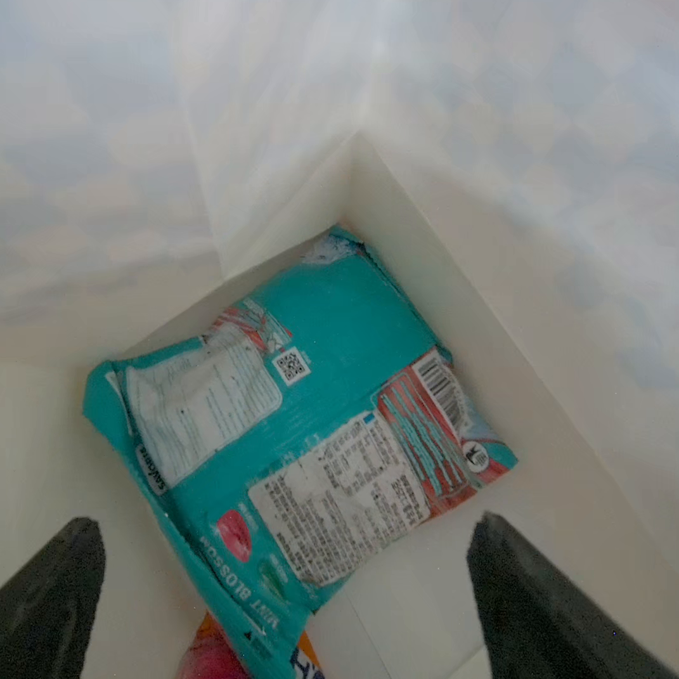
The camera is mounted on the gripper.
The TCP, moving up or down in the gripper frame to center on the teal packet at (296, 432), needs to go 5.1 cm down.
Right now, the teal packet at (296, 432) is 10.1 cm from the gripper tips.
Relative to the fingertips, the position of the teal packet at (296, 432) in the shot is higher.
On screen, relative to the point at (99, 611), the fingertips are higher.
